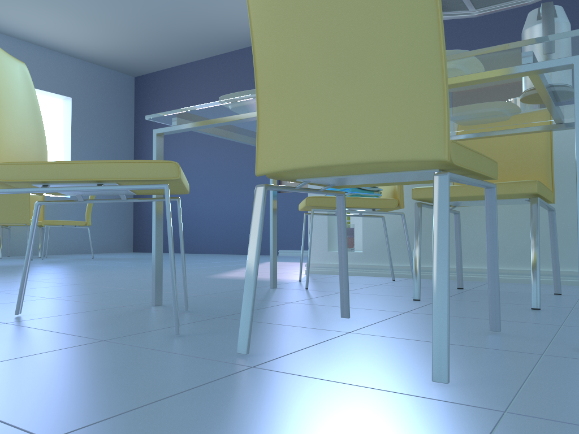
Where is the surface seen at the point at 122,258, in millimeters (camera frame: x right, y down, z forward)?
(-1672, 417, 5033)

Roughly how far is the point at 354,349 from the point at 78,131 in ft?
20.6

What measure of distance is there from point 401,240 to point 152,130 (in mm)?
5156

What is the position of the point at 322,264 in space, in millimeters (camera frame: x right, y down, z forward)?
(188, 271, 2844)

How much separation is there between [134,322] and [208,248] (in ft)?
16.7

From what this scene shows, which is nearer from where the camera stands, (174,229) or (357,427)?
(357,427)

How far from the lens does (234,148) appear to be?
6.10 metres

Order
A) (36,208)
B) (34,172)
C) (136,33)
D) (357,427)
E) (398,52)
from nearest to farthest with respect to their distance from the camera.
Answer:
1. (357,427)
2. (398,52)
3. (34,172)
4. (36,208)
5. (136,33)

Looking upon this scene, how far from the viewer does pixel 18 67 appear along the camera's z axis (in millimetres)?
1321

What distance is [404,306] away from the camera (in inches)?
60.4

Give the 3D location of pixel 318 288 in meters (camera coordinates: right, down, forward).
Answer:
(0.12, 0.30, 2.08)

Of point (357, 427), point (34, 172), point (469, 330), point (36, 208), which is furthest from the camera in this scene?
point (36, 208)

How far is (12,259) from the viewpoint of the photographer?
4.97 m

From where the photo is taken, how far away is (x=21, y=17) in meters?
5.21

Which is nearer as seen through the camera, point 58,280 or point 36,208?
point 36,208

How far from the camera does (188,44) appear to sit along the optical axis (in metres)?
5.97

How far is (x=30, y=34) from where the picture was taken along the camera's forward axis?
223 inches

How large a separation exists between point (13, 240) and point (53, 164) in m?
5.34

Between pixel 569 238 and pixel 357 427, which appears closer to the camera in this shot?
pixel 357 427

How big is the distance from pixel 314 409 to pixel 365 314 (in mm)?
779

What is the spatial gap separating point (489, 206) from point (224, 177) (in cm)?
525

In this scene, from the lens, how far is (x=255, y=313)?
4.58 ft

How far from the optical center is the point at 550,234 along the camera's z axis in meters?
1.80
